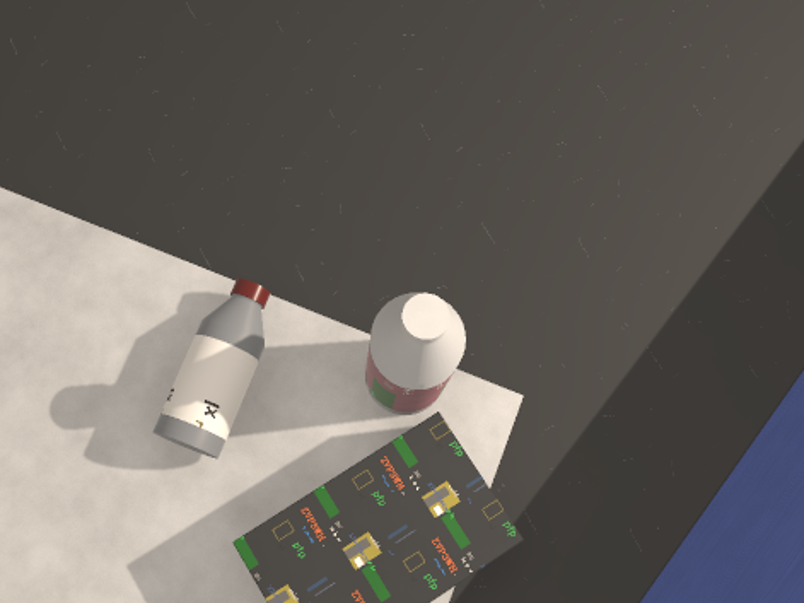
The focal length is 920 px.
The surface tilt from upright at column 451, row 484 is 90 deg.
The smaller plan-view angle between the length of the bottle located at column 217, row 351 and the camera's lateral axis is 70 deg.
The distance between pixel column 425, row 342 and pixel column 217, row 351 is 0.20 metres.
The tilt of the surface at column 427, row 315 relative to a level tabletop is 0 deg.
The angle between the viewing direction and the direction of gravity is 17 deg.
